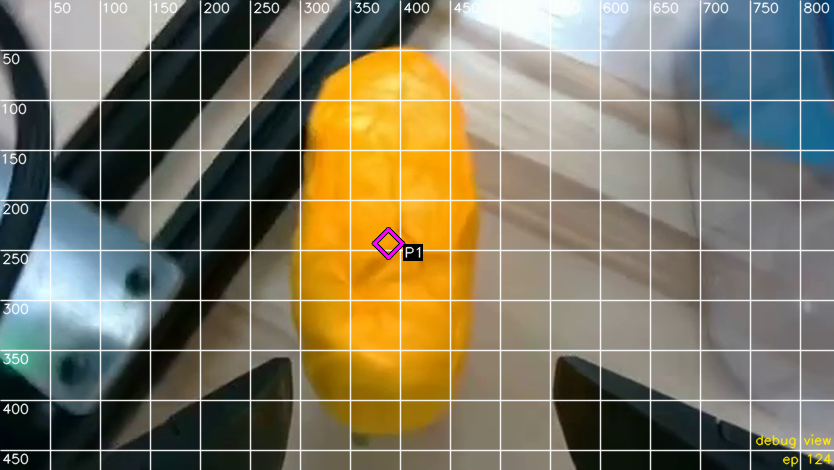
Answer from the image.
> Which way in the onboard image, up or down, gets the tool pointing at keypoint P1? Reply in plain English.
In the wrist camera frame, the gripper points at keypoint P1 by going up.
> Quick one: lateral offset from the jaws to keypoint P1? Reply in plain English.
The TCP must translate sideways to align with keypoint P1, by 0.8 centimetres to the left.
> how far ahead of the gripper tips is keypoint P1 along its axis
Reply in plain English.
The approach depth from the fingertips to keypoint P1 is about 1.6 centimetres.
